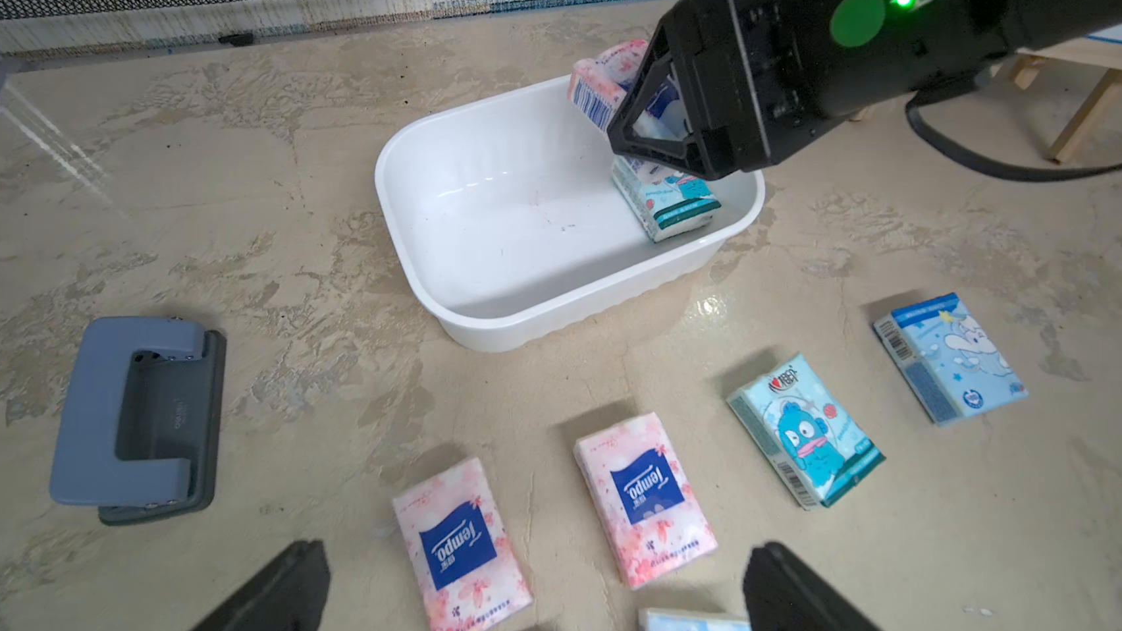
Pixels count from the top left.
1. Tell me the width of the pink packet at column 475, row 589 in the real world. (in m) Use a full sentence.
Measured across, the pink packet at column 475, row 589 comes to 0.05 m.
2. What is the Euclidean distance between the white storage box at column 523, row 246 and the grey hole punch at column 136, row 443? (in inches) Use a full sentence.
The grey hole punch at column 136, row 443 lies at a distance from the white storage box at column 523, row 246 of about 10 in.
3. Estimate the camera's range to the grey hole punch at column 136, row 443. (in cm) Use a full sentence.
The distance between the lens and the grey hole punch at column 136, row 443 is 26 cm.
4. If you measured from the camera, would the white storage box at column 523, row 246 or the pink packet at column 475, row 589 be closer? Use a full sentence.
Of the white storage box at column 523, row 246 and the pink packet at column 475, row 589, the camera is closer to the pink packet.
